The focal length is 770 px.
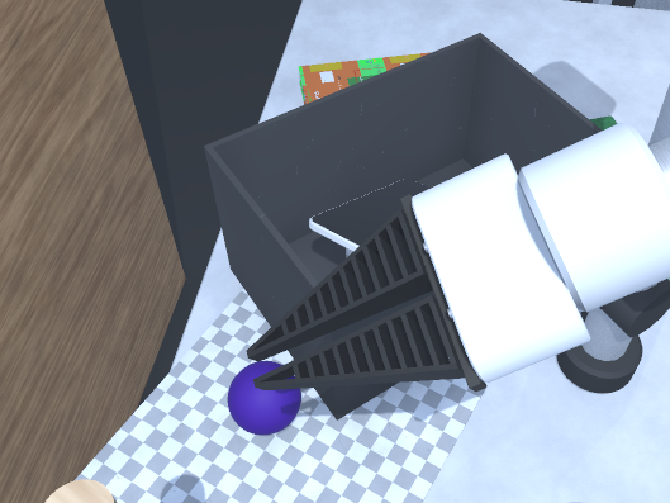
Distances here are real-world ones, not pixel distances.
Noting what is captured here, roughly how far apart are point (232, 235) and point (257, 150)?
8.3 centimetres

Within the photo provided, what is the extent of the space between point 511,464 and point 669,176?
0.400 meters

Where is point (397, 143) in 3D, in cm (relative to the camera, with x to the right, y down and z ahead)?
(6.4, -11.1, 78.6)

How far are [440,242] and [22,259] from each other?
90.3 centimetres

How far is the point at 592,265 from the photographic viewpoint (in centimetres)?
30.7

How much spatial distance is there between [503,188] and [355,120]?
400 millimetres

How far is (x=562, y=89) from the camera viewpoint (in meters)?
0.954

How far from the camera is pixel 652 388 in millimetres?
686

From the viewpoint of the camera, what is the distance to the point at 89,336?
1.354m

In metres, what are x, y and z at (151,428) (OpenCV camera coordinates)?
(-0.156, 0.152, 0.680)

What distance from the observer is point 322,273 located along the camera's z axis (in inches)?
30.51

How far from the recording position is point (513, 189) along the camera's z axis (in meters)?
0.340

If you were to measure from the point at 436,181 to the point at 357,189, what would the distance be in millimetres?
102

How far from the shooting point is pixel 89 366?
1.370 meters

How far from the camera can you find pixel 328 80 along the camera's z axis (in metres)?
0.934

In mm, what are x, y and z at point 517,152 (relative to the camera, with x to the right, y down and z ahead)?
(188, -102, 773)

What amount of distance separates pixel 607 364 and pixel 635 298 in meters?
0.103

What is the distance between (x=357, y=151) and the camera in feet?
2.491
